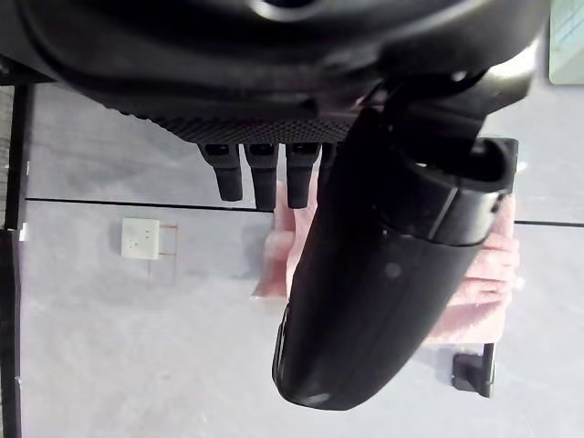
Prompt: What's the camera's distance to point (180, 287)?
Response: Looks like 60.6 cm.

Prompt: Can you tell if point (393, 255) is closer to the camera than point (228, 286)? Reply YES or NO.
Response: YES

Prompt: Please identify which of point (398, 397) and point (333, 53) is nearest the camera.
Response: The nearer one is point (333, 53).

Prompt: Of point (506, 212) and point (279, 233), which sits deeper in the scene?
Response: Point (279, 233) is more distant.

